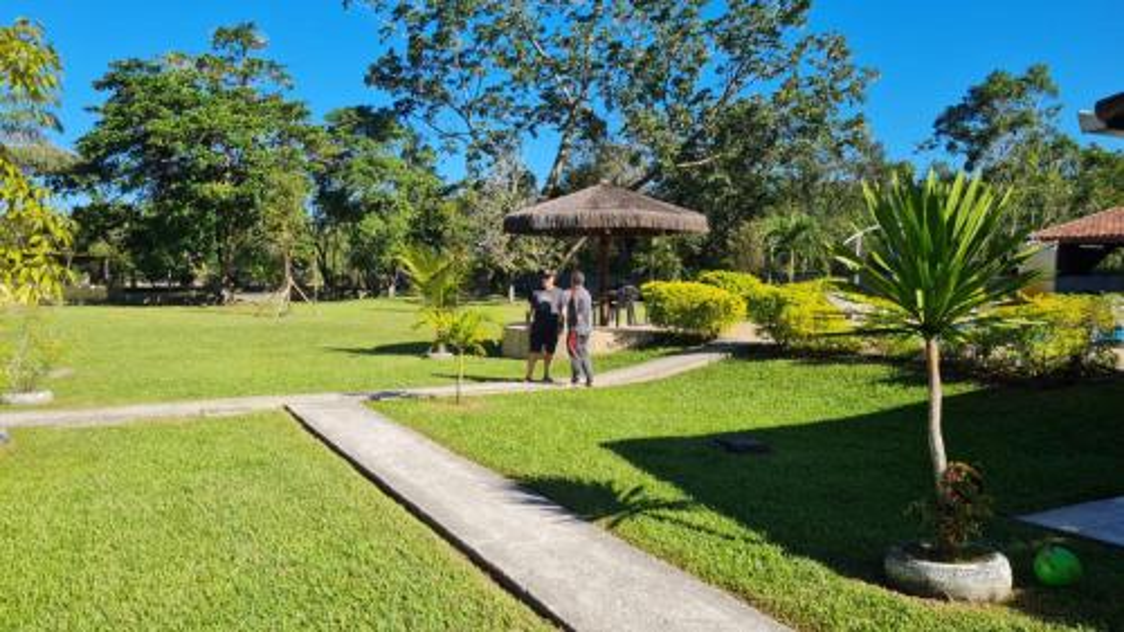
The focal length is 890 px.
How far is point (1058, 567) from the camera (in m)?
4.754
